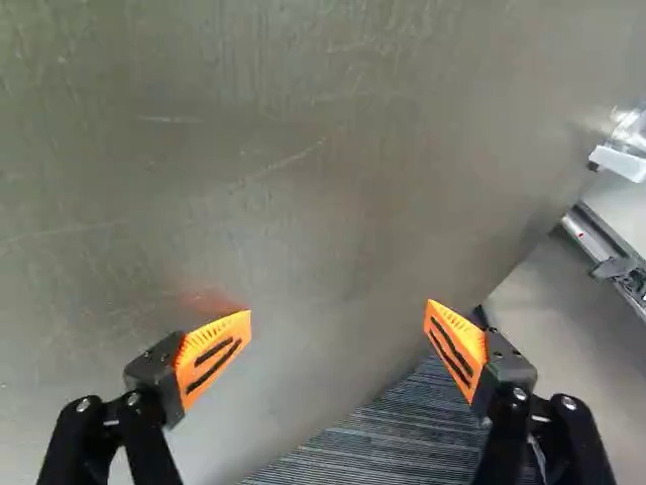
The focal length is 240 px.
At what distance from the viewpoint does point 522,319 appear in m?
1.08

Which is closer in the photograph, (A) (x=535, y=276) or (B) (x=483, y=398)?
(B) (x=483, y=398)

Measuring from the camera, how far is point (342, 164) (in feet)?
0.42

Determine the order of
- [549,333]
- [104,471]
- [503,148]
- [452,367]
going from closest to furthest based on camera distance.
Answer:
[104,471] → [452,367] → [503,148] → [549,333]

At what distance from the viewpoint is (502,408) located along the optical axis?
0.324ft

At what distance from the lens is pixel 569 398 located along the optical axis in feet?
0.34

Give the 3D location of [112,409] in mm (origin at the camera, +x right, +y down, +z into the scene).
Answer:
(-94, 67, 100)

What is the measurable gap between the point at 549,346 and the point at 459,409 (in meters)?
0.43

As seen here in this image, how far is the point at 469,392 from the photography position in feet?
0.41

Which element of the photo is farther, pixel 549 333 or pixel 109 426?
pixel 549 333

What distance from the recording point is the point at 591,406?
74.6 cm

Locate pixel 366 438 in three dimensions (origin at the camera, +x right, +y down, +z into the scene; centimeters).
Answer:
(12.4, 65.7, 84.7)

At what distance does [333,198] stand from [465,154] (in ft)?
0.34

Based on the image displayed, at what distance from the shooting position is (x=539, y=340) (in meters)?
0.98

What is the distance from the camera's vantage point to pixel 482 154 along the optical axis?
0.577 ft

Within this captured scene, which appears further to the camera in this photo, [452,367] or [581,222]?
[581,222]

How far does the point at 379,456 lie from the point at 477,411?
3.083 feet

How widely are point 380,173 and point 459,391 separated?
3.841 feet

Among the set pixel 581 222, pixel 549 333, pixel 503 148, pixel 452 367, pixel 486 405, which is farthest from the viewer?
pixel 549 333

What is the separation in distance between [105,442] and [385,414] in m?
1.01

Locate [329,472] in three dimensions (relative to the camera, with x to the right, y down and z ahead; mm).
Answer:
(-8, 722, 781)

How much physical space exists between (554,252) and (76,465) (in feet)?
4.51

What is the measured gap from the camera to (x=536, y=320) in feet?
3.31
